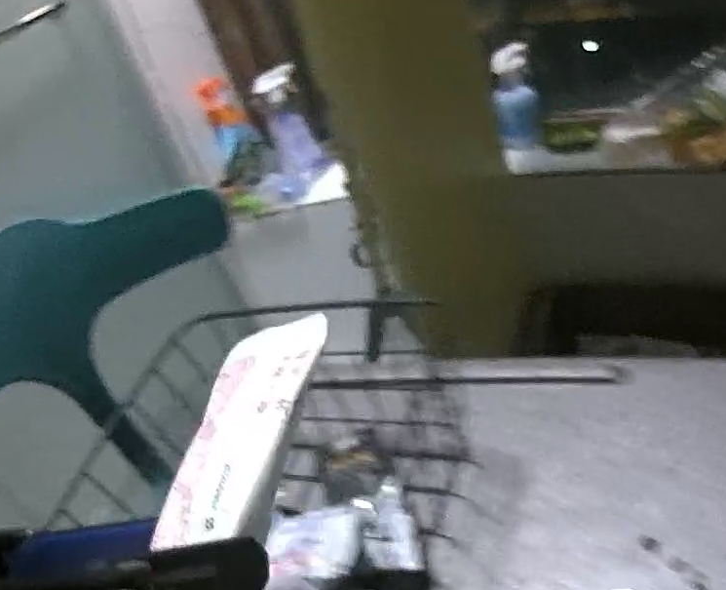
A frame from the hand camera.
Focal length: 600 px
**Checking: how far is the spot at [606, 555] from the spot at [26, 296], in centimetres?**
My estimate is 48.5 cm.

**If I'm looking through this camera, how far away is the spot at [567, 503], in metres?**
0.321 m from the camera.

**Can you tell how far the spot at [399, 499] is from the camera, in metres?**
0.337 m, roughly.

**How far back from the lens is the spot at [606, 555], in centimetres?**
28.4 cm, roughly.

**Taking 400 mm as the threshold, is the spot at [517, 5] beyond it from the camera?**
yes

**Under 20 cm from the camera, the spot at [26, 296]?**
no

